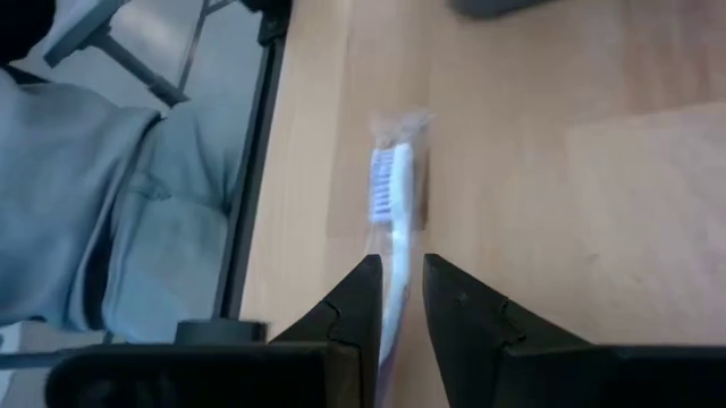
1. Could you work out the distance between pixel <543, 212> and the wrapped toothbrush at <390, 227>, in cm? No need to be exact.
Approximately 5cm
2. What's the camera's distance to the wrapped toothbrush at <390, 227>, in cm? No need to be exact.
Approximately 14cm
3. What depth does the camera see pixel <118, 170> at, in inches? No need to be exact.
Approximately 20in
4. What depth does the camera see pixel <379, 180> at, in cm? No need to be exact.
Approximately 15cm
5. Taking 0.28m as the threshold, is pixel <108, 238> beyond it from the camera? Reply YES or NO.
YES
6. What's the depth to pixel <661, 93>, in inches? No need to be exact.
Approximately 4in
